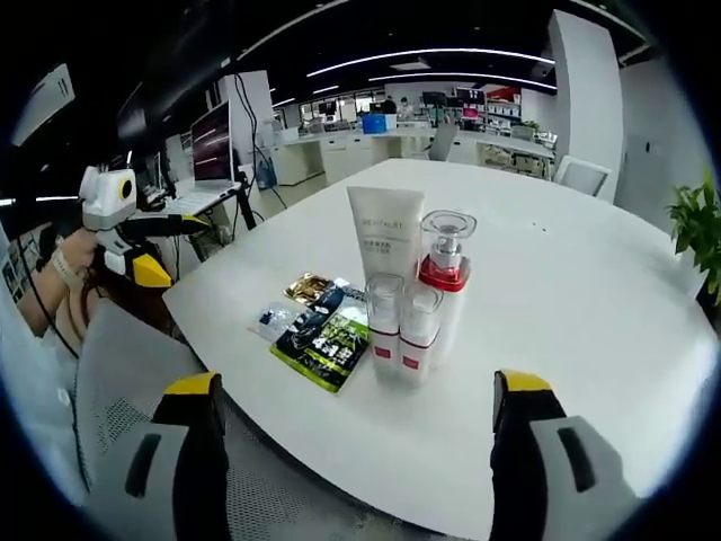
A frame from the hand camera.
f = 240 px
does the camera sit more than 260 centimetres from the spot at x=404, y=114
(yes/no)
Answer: Yes.
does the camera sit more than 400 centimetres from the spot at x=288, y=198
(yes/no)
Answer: No.
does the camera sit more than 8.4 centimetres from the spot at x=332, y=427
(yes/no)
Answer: Yes.
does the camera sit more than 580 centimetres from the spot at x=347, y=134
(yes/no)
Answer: No.
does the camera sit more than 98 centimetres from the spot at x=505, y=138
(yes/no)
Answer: Yes.
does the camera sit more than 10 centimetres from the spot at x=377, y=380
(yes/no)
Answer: Yes.
